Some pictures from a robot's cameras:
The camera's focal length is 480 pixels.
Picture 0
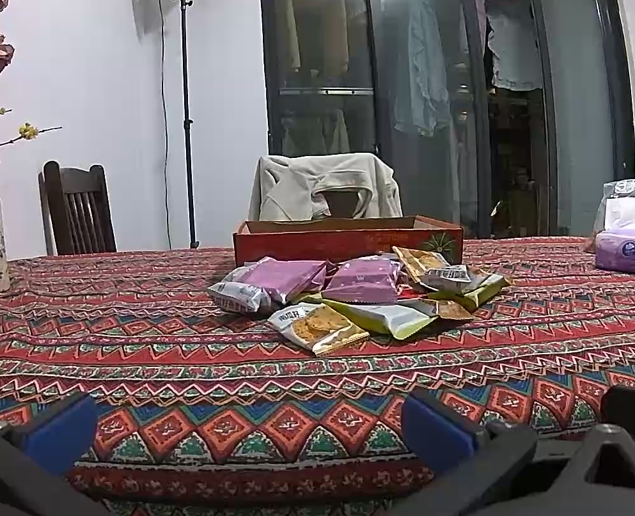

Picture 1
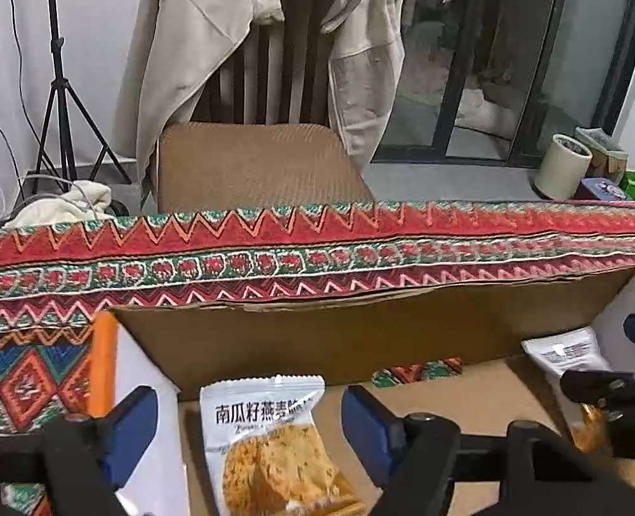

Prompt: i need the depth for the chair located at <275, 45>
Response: The chair located at <275, 45> appears at a camera distance of 0.92 m.

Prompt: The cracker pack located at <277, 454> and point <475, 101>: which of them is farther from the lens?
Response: Checking the cracker pack located at <277, 454> against point <475, 101>, the farther from the camera turns out to be point <475, 101>.

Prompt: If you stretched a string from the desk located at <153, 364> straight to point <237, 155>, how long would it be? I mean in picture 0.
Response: The distance separating the desk located at <153, 364> and point <237, 155> is roughly 1.96 m.

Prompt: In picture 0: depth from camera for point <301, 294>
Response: The distance from the camera to point <301, 294> is 0.51 m.

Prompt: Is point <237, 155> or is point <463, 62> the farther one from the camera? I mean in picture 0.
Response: Of point <237, 155> and point <463, 62>, the one sitting further away is point <463, 62>.

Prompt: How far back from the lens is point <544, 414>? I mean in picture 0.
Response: In camera coordinates, point <544, 414> has a depth of 0.27 m.

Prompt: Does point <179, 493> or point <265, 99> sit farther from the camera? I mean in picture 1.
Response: Of the two, point <179, 493> and point <265, 99>, the farther is point <265, 99>.

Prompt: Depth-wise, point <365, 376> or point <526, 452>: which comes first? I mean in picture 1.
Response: Of the two, point <365, 376> and point <526, 452>, the one nearest the camera is point <526, 452>.

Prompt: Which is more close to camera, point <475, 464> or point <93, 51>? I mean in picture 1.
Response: Looking at point <475, 464> and point <93, 51>, what sits nearer the lens is point <475, 464>.

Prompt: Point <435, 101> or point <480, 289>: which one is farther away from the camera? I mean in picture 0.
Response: Looking at point <435, 101> and point <480, 289>, the one further back is point <435, 101>.

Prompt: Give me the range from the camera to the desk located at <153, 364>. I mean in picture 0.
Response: The camera is separated from the desk located at <153, 364> by 0.36 m.

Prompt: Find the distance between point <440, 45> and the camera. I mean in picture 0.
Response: Measured from the camera, point <440, 45> is 2.66 m away.

